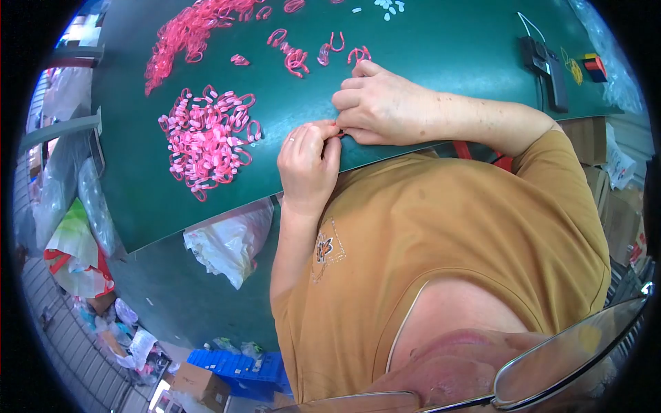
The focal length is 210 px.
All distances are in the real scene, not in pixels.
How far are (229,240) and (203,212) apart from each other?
46.7 centimetres

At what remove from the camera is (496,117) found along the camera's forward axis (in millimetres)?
189

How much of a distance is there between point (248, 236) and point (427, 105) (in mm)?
823

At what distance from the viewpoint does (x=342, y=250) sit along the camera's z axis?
0.799ft

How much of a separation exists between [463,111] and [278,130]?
260 millimetres

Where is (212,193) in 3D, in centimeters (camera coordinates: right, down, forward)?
(-23.1, -2.9, 33.7)

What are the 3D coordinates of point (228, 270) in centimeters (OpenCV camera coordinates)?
(-41.9, 23.3, 70.2)

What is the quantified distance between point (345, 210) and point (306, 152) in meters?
0.093

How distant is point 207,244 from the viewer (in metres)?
0.682

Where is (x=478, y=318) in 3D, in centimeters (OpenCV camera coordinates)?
(10.9, 8.6, 12.2)

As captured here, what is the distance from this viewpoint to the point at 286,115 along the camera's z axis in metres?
0.295

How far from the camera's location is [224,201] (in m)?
0.343

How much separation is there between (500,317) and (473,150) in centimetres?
91.7

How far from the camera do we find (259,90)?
28.6 cm

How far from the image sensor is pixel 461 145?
33.03 inches

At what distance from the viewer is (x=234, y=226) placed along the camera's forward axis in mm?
791

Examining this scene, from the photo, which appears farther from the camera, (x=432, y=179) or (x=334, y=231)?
(x=334, y=231)

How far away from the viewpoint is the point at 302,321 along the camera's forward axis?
9.04 inches

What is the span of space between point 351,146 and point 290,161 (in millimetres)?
109
